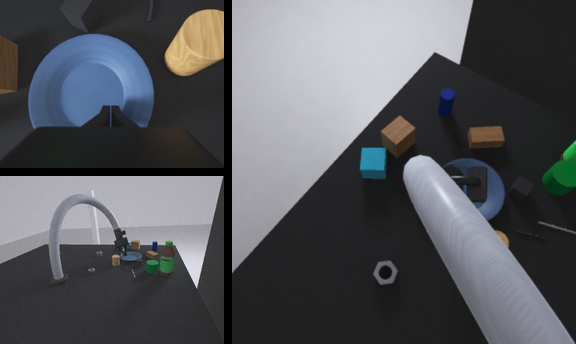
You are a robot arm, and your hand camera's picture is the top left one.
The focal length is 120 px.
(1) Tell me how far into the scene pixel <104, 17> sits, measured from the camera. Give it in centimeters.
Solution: 17.2 cm
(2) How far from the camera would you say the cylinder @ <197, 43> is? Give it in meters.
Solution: 0.095 m
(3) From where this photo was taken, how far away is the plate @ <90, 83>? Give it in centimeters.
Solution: 15.4 cm
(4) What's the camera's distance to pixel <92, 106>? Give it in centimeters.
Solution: 14.8 cm
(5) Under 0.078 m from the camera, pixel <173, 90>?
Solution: No
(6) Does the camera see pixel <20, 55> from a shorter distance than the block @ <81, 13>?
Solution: No
